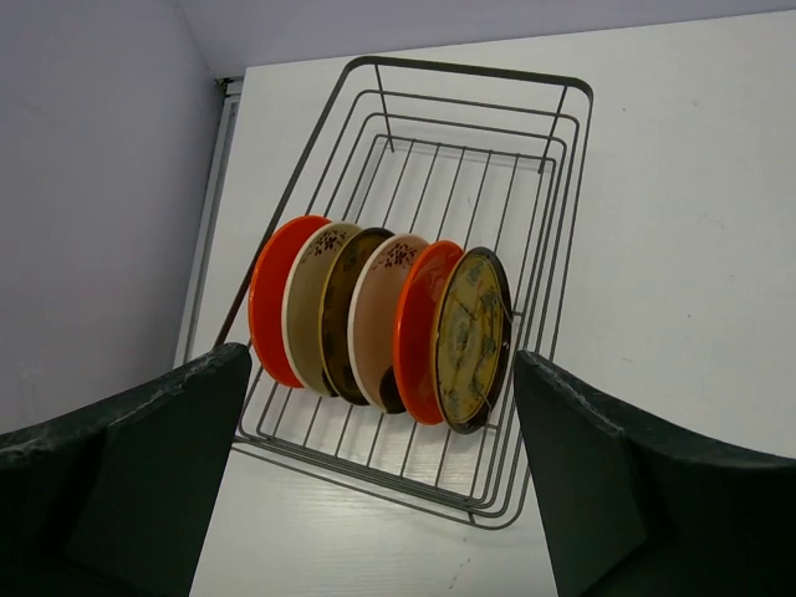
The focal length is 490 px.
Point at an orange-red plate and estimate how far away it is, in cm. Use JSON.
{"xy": [271, 310], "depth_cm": 37.2}
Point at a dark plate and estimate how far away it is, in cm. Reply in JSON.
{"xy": [469, 337], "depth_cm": 40.4}
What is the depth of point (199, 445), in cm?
11.6
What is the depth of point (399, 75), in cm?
64.1
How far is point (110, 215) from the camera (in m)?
0.468
